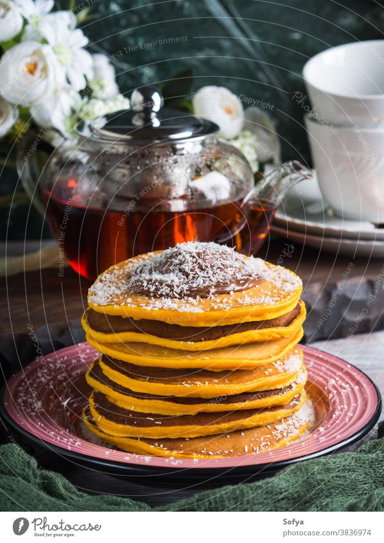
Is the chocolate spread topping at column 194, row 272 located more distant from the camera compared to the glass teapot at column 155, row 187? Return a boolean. False
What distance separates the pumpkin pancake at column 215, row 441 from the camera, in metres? 0.543 metres.
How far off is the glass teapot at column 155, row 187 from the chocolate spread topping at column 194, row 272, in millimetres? 131 millimetres.
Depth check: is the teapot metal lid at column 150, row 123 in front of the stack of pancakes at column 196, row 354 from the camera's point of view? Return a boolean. False
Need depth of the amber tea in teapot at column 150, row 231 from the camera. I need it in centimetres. 68.5 centimetres.
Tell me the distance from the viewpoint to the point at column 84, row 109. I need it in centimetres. 81.7 centimetres.
